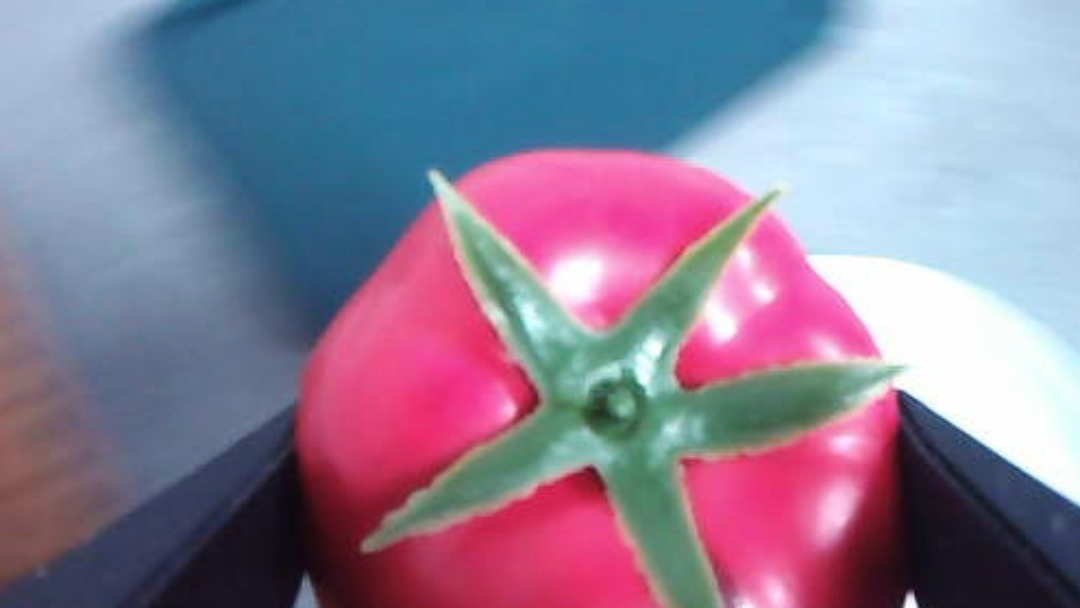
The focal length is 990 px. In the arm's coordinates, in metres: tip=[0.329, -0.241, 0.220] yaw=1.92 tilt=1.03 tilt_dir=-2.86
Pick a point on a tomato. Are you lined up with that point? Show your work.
Tomato: at (602, 537)
Going straight down, the gripper lands at: (614, 424)
Offset right in the image ≈ -0.002 m
Offset up in the image ≈ -0.018 m
Image right, in the arm's axes = (cos(yaw), sin(yaw)) = (cos(1.92), sin(1.92)) = (-0.342, 0.940)
Image up, in the arm's axes = (-sin(yaw), cos(yaw)) = (-0.940, -0.342)
Move = offset right × image right + offset up × image up = -0.002 × (-0.342, 0.940) + (-0.018) × (-0.940, -0.342) = (0.018, 0.004) m
New position = tip + move = (0.329, -0.241) + (0.018, 0.004) = (0.347, -0.237) m
Length of the move = √(0.018² + 0.004²) = 0.018 m
Lined up (within 0.02 m)? 0.018 < 0.02, so yes
